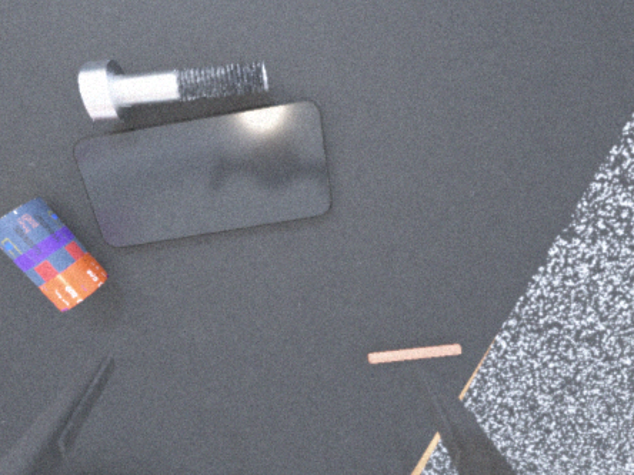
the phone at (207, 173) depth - 21.7 centimetres
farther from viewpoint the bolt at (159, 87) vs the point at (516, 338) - The point at (516, 338)
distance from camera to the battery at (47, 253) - 20.1 centimetres
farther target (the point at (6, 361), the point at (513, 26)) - The point at (6, 361)
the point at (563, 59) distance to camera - 22.4 centimetres
